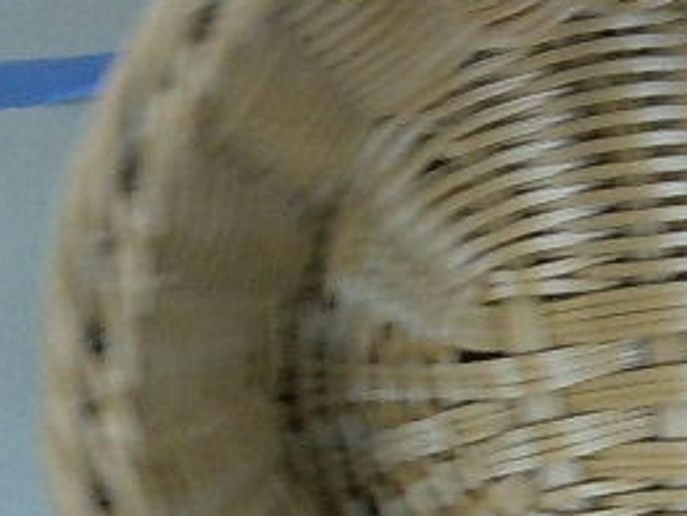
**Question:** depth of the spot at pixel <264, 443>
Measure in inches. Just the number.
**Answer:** 10.0

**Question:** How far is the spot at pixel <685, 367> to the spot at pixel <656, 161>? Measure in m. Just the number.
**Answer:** 0.045

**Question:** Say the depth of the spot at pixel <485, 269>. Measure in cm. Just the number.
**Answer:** 25.8

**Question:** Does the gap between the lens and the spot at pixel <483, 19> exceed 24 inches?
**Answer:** no

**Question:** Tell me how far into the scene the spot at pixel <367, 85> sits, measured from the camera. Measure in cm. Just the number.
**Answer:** 24.4

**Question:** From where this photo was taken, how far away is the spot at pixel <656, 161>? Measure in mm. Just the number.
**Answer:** 259

